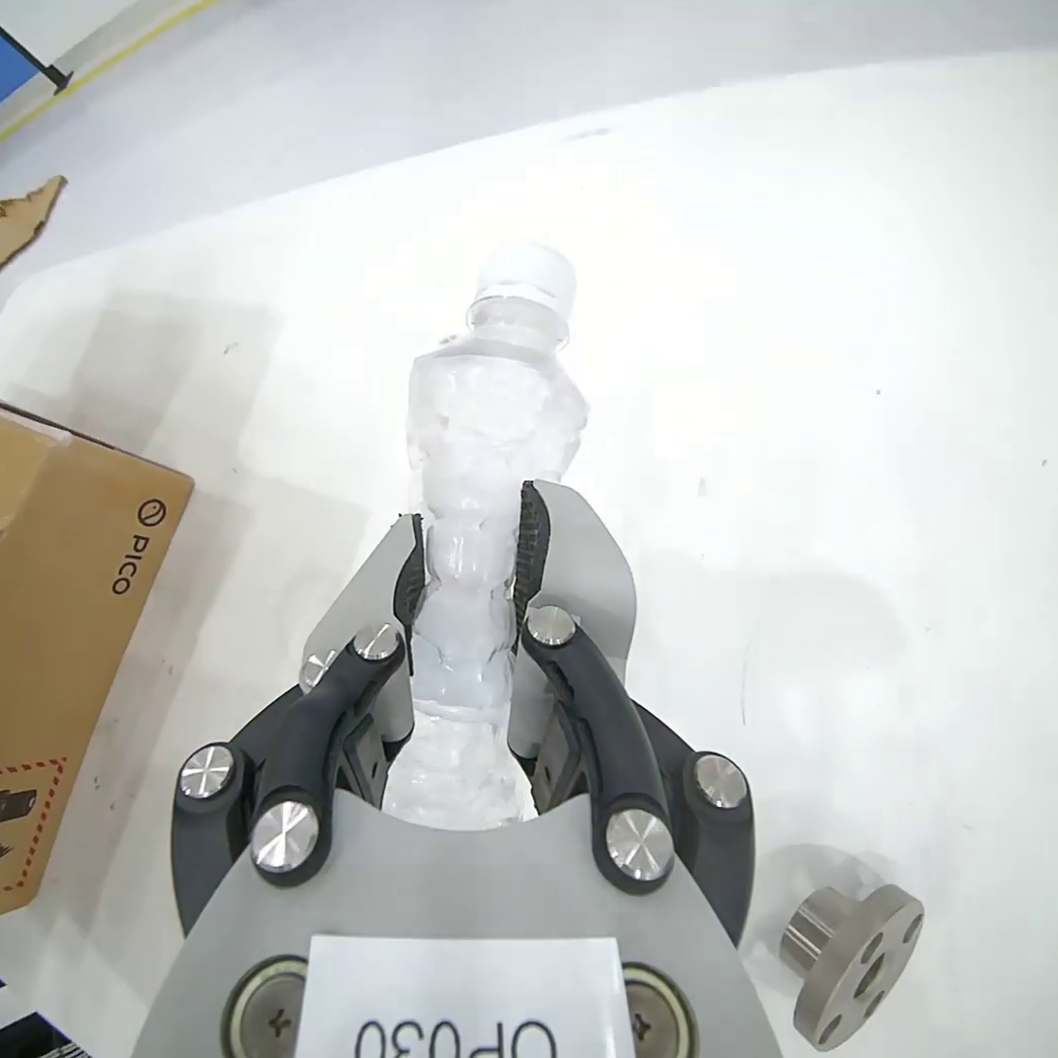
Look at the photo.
The width of the small metal flange is 4 cm.
Looking through the camera, the small metal flange is about 13 cm away.
